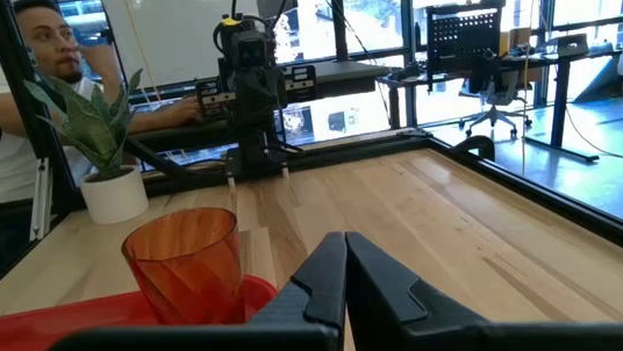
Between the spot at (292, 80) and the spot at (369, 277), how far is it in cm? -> 54.6 cm
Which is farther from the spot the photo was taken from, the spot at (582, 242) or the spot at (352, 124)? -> Looks like the spot at (352, 124).
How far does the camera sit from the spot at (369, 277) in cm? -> Roughly 7.7 cm.
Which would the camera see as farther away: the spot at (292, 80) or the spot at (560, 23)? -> That would be the spot at (560, 23).
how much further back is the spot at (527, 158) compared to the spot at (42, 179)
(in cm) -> by 246.0 cm
